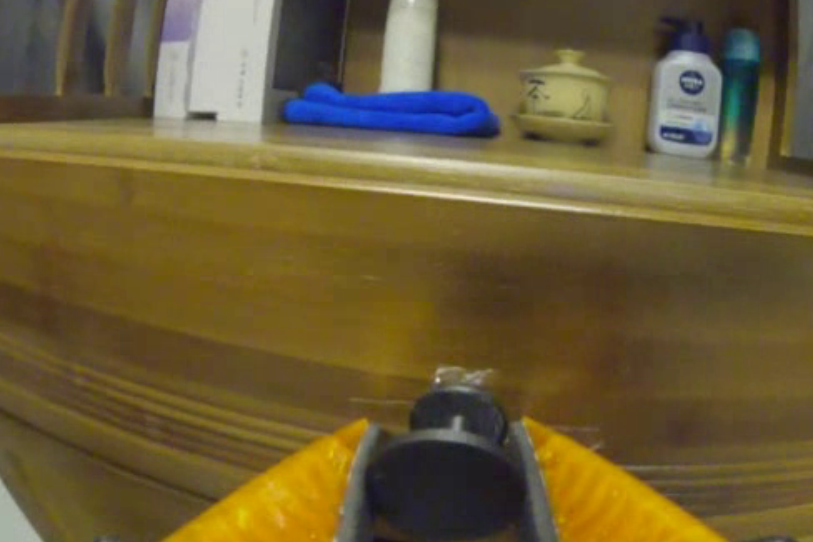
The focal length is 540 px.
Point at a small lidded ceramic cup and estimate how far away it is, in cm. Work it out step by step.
Pixel: (563, 95)
Edge pixels: (520, 90), (609, 100)
Size in the image = √((609 - 520)² + (100 - 90)²) = 90 px
Actual size ≈ 7.2 cm
Distance from the camera = focal length × actual size / size in the image = 540 × 7.2 / 90 = 43.2 cm
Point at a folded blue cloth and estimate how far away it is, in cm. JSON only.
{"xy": [394, 109], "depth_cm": 34.8}
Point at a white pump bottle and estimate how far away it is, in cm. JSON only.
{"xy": [685, 92], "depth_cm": 42.3}
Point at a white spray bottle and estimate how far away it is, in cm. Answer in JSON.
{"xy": [410, 22], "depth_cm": 42.8}
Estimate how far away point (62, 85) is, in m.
0.261
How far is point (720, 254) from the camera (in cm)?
12.4
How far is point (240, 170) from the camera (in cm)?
13.5
